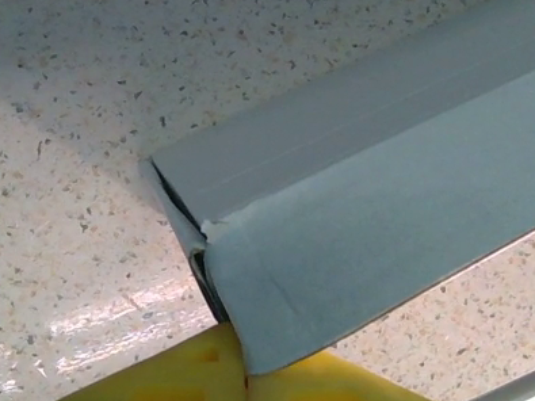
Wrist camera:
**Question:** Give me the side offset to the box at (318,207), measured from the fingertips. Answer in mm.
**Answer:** 12 millimetres to the right

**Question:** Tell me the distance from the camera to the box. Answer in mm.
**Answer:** 93 millimetres

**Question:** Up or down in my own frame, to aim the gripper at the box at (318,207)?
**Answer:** up

